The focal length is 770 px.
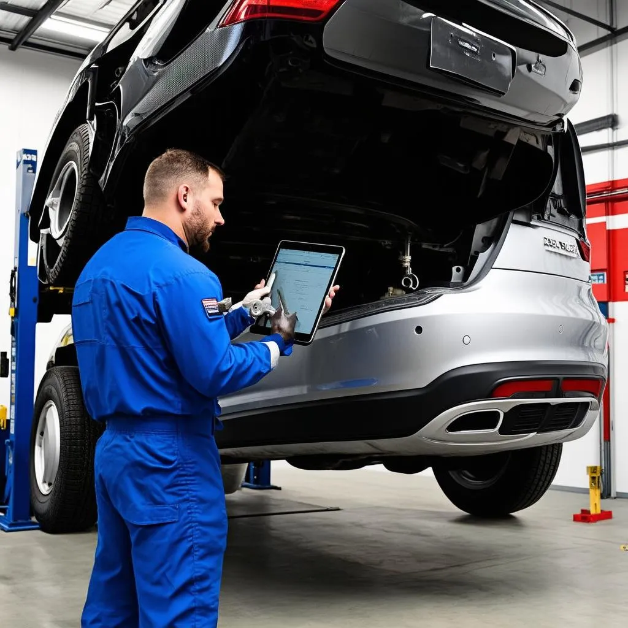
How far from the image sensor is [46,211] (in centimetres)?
395

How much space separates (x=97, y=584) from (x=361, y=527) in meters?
3.12

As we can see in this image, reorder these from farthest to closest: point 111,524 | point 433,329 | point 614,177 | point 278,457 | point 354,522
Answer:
point 614,177
point 354,522
point 278,457
point 433,329
point 111,524

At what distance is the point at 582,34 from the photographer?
7320 mm

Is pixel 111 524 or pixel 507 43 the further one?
pixel 507 43

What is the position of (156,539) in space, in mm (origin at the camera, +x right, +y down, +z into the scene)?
(-344, 491, 1685)

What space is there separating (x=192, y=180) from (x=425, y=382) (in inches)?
36.8

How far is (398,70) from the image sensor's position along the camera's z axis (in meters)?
2.21

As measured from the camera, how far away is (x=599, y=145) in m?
7.07

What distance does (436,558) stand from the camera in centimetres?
381

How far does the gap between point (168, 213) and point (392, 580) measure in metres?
2.08

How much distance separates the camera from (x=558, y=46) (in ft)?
8.15

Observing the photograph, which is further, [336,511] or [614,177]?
[614,177]

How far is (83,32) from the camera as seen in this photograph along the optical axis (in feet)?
30.0

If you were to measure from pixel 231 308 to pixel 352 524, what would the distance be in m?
3.21

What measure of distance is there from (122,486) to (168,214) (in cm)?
68

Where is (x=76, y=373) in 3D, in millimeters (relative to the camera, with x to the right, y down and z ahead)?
(-1299, 328, 4238)

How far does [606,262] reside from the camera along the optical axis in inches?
277

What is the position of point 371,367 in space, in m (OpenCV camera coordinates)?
(0.18, 0.17, 2.43)

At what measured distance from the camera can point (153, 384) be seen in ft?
5.79

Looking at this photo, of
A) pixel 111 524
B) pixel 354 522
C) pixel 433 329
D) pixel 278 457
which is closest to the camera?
pixel 111 524

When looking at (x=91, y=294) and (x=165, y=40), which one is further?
(x=165, y=40)

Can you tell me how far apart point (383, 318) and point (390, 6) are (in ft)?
3.00
